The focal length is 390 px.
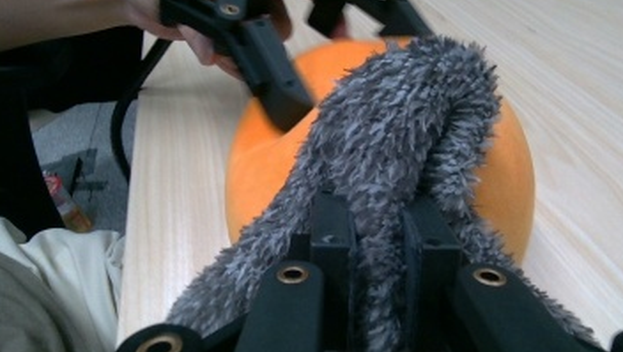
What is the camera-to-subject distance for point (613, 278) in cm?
16.6

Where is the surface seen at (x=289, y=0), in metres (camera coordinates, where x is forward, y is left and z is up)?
(0.440, 0.024, 0.198)

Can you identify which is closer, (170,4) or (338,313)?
(338,313)

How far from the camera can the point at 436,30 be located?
0.35 metres

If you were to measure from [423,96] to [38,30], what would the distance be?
12.19 inches

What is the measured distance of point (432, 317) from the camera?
0.07 meters

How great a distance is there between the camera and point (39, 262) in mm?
308

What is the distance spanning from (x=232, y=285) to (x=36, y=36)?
303 millimetres

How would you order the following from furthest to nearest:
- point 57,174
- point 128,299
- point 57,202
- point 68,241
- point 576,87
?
point 57,174 → point 57,202 → point 68,241 → point 576,87 → point 128,299

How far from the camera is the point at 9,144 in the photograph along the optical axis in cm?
36.1

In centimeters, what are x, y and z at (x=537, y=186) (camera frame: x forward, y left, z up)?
(21.0, -12.7, -0.6)

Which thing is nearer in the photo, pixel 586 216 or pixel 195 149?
pixel 586 216

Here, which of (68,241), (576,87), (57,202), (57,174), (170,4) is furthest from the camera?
(57,174)

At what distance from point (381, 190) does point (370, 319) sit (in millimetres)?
27

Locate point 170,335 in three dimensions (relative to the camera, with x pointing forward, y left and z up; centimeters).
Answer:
(6.0, 2.2, -2.5)

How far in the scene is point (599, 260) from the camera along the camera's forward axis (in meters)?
0.17

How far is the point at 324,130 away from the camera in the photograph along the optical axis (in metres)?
0.09

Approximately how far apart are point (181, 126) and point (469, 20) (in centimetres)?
28.1

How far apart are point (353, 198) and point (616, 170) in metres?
0.21

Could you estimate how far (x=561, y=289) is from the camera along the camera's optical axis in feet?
0.54

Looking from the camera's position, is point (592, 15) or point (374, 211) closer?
point (374, 211)

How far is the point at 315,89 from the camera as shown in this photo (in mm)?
143

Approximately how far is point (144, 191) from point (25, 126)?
0.21 m
